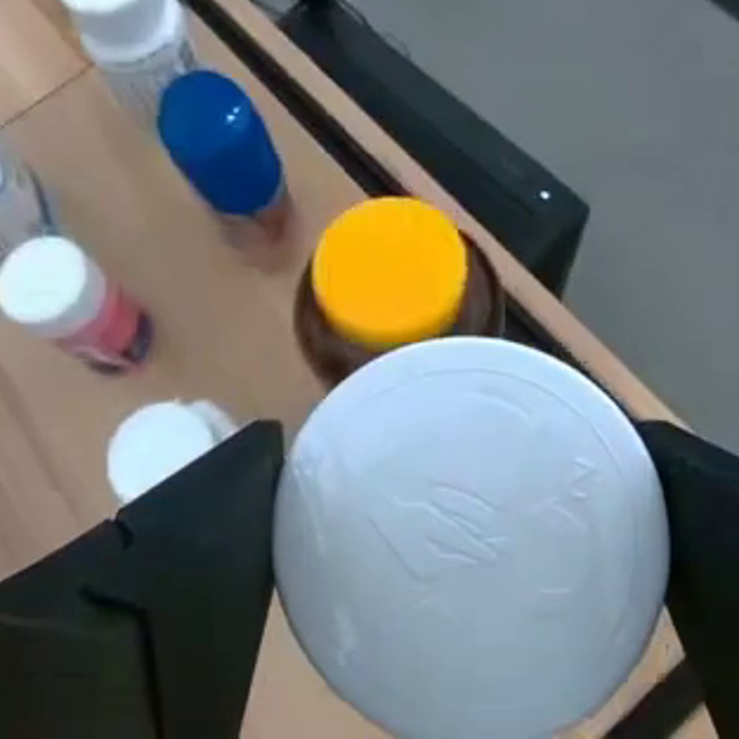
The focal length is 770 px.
### Is the white cap at (53, 286) narrow enough relative to a 6 centimeters gripper opening? Return a boolean.
true

### Does the white cap at (53, 286) have to shift right or left so it's in the horizontal middle of the photo?
right

### Which way across the photo must the white cap at (53, 286) be dragged so that it reaches the yellow-capped bottle? Answer right or left.
right

